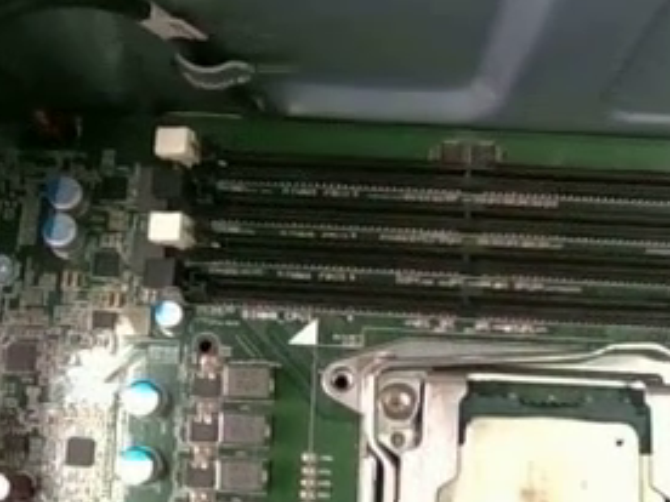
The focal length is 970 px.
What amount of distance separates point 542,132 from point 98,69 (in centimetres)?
10.6

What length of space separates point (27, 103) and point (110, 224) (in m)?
0.03

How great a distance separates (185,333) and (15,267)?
4.4 centimetres

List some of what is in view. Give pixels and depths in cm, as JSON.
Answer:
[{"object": "cpu cover", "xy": [394, 478], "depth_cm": 21.1}]

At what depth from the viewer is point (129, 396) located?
0.21 meters

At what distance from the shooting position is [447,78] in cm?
22.1

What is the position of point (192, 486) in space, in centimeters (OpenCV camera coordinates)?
(-3.2, 5.3, 21.4)

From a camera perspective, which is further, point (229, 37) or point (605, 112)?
point (605, 112)

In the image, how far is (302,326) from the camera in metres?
0.23

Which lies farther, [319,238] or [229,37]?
[319,238]

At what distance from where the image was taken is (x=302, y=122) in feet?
0.78

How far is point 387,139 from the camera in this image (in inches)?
9.26

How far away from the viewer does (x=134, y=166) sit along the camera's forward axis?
0.23m

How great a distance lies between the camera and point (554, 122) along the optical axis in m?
0.23

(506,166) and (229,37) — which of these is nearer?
(229,37)

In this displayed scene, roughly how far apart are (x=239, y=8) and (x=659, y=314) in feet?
0.38

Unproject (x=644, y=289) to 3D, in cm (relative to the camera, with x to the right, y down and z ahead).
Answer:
(7.2, 0.9, 22.6)

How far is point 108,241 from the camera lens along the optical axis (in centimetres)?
22.9
